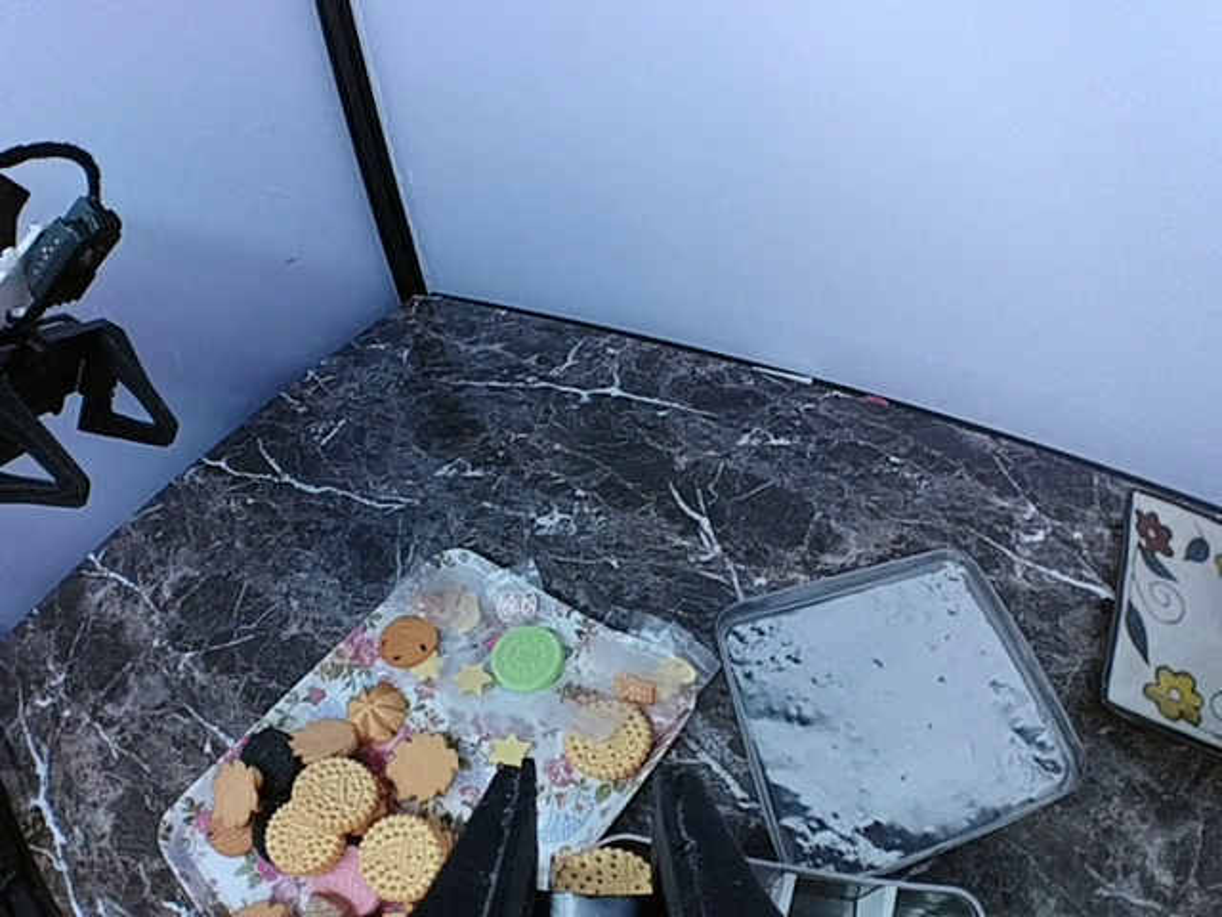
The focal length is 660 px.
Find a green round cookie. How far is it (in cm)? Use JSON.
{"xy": [527, 658], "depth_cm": 38.3}
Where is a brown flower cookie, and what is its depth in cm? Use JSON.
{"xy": [235, 791], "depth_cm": 30.8}
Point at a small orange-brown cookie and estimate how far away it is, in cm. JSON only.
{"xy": [422, 768], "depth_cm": 32.6}
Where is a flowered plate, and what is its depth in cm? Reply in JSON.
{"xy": [1148, 650], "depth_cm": 30.4}
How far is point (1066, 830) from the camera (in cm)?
25.2
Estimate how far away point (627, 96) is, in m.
0.521
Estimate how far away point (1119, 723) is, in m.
0.286
